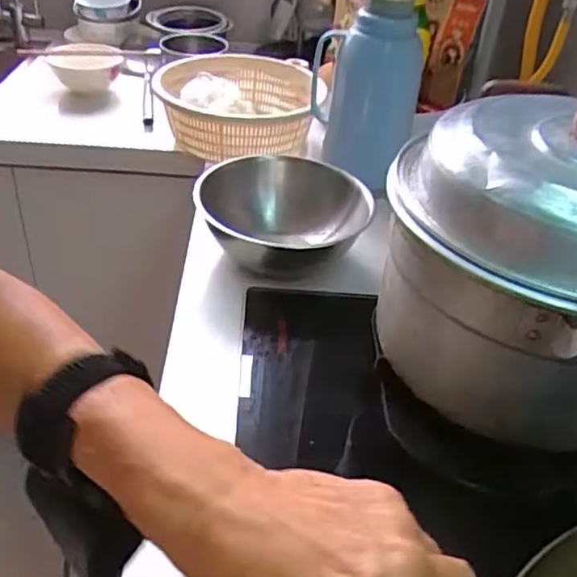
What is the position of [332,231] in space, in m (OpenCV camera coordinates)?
(0.058, -0.075, 0.843)

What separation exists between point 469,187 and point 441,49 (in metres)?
0.88

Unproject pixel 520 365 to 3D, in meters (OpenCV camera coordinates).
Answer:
(0.163, 0.054, 0.456)

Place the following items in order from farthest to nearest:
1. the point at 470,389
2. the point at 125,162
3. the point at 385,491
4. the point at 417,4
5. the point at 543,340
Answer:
the point at 125,162, the point at 417,4, the point at 470,389, the point at 543,340, the point at 385,491

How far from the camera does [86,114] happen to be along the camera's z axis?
4.006 feet

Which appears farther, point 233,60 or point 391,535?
point 233,60

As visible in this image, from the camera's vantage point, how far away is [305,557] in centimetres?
22.9

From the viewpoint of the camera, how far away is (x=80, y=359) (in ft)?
0.99

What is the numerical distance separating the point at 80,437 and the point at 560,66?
3.325ft

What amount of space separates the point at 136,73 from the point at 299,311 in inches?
31.02

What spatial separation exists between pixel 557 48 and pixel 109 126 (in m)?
0.80

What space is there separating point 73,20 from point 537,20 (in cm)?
95.0

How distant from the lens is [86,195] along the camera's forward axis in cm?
113.0

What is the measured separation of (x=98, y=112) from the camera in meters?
1.21

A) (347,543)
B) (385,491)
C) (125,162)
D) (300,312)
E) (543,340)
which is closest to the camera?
(347,543)

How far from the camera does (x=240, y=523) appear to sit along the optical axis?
238 mm

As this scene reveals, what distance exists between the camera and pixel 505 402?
1.590 ft

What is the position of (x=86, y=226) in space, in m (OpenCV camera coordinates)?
(-0.369, -0.113, 1.158)

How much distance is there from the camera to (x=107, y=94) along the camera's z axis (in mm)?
1213

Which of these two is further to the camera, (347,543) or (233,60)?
(233,60)

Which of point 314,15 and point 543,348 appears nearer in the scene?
point 543,348

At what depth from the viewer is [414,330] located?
0.52 meters

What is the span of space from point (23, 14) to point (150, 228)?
61.7 centimetres
